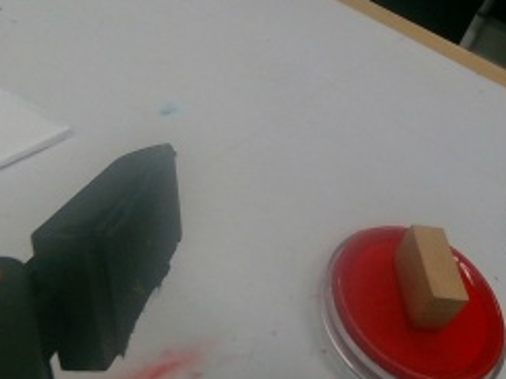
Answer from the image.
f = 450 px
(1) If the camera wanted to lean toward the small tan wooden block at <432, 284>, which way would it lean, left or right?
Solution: right
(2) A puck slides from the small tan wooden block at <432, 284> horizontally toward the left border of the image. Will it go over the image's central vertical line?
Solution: yes
